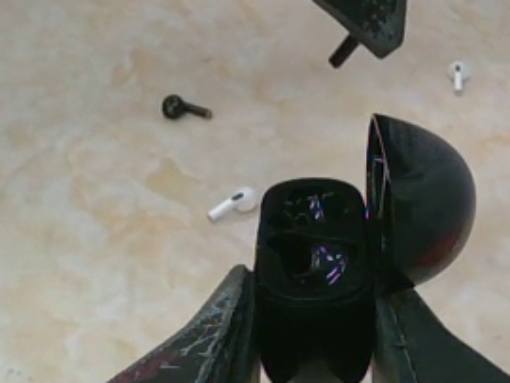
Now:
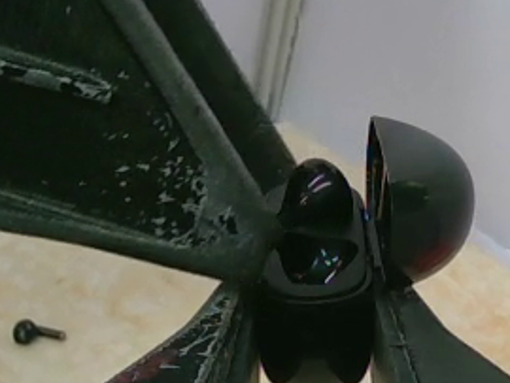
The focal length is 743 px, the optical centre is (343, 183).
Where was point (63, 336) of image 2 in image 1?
[209, 114]
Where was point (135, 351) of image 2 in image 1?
[278, 135]
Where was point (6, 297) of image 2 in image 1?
[156, 71]
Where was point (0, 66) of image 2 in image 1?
moved
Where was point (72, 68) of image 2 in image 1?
moved
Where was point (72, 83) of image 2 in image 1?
moved
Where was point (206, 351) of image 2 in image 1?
on the gripper
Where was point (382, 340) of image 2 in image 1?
on the gripper
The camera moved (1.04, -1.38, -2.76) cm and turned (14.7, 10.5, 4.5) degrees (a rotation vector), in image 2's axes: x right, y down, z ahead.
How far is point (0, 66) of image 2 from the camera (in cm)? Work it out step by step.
Same point in image 1: it moved, so can't triangulate
Estimated depth: about 11.0 cm
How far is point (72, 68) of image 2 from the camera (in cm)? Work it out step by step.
Same point in image 1: it moved, so can't triangulate
Estimated depth: about 11.1 cm
